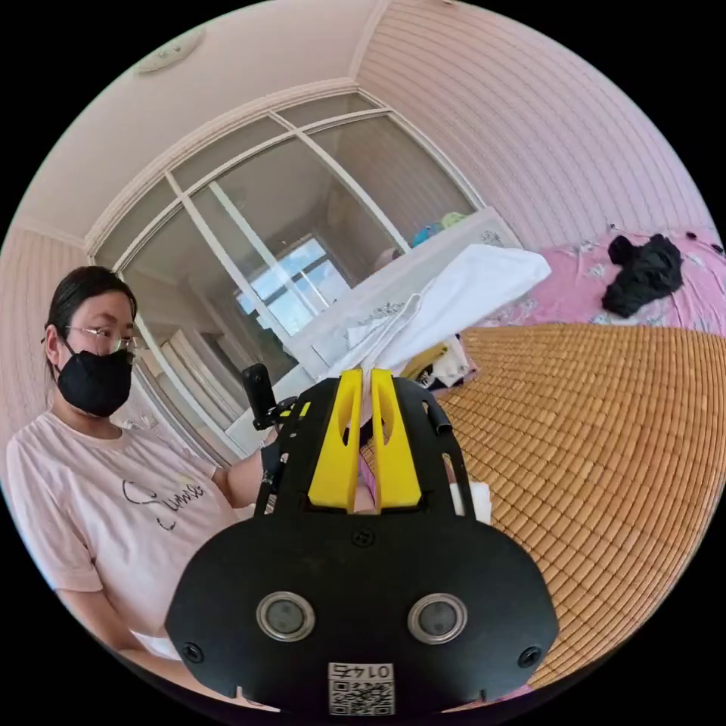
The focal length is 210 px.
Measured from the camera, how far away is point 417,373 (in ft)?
2.238
